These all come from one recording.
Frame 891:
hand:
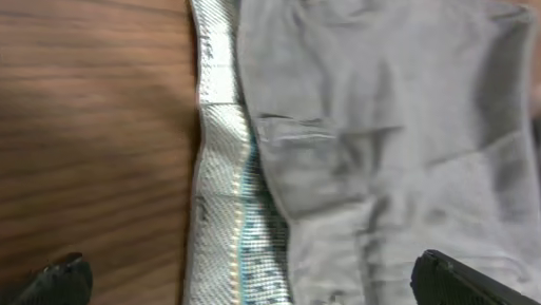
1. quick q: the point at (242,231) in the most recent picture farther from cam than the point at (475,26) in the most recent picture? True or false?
false
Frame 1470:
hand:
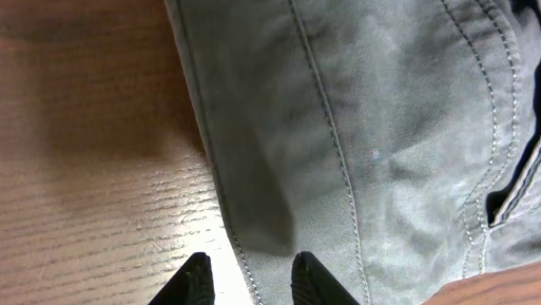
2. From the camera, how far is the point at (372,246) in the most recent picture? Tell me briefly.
Close to 127 mm.
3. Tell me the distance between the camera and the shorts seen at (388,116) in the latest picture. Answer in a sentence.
The camera is 120 mm from the shorts seen at (388,116) in the latest picture.
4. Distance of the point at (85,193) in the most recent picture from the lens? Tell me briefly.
Close to 119 mm.
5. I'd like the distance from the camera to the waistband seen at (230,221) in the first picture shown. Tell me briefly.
I'd say 136 mm.
